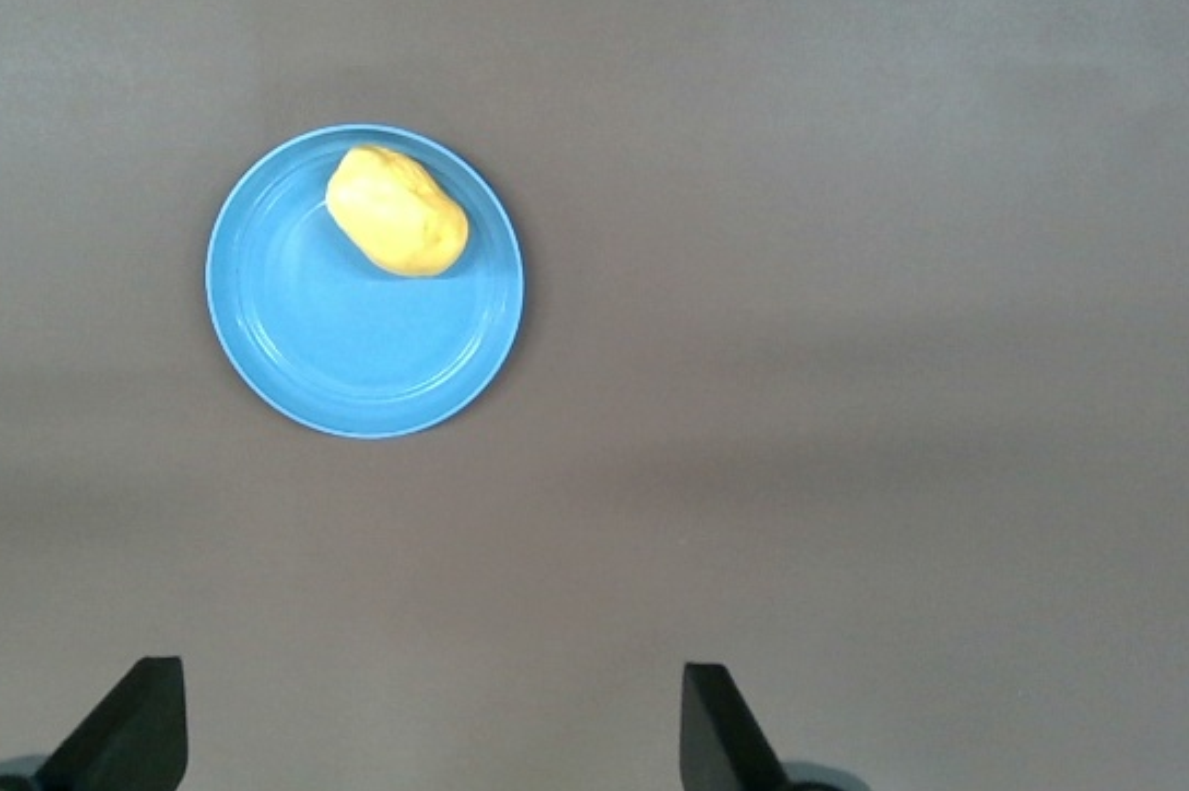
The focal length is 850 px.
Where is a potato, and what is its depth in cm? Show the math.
Location: (396, 208)
Edges: (341, 158), (449, 267)
Apparent span = √((449 − 341)² + (267 − 158)²) = 153 px
Actual span ≈ 9.0 cm
Depth = focal length × actual span ÷ apparent span = 850 × 9.0 ÷ 153 = 50.0 cm
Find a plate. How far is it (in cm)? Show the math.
Location: (363, 315)
Edges: (206, 281), (525, 281)
Apparent span = 525 − 206 = 319 px
Actual span ≈ 20.2 cm
Depth = focal length × actual span ÷ apparent span = 850 × 20.2 ÷ 319 = 53.8 cm
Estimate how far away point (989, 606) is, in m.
0.62
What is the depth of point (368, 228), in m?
0.50
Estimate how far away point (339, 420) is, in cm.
56.2
